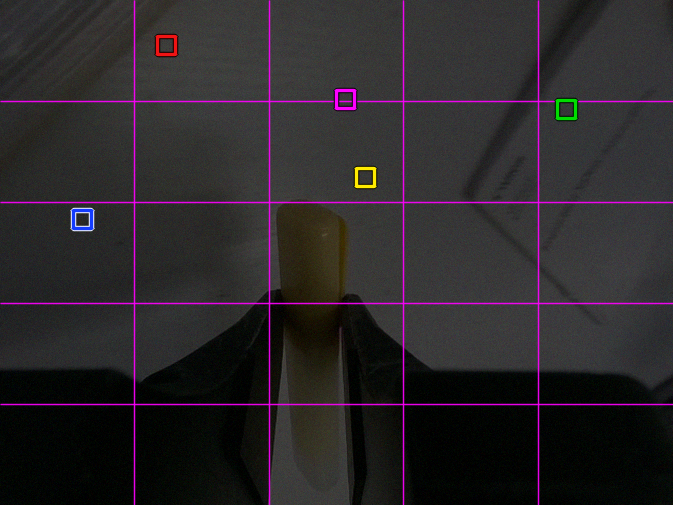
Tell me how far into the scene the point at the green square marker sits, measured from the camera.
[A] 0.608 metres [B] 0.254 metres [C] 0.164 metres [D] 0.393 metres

[B]

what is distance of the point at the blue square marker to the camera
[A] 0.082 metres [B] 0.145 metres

[B]

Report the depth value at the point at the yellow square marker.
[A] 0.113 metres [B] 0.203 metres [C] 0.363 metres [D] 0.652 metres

[B]

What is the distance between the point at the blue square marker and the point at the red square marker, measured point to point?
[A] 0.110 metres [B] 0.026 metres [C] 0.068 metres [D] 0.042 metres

[C]

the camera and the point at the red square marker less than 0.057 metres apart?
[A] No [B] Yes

[A]

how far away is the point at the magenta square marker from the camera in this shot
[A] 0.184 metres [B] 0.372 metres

[A]

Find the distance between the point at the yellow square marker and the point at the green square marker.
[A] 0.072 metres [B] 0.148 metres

[B]

